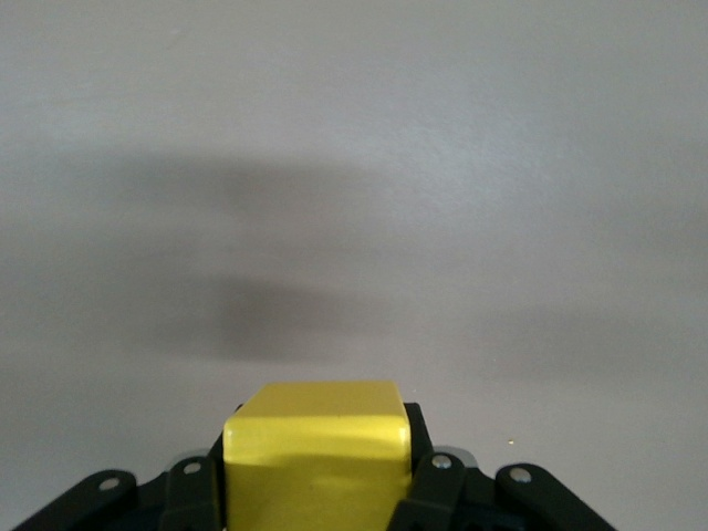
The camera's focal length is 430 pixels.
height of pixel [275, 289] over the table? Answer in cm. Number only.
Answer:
0.0
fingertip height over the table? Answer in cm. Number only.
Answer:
14.5
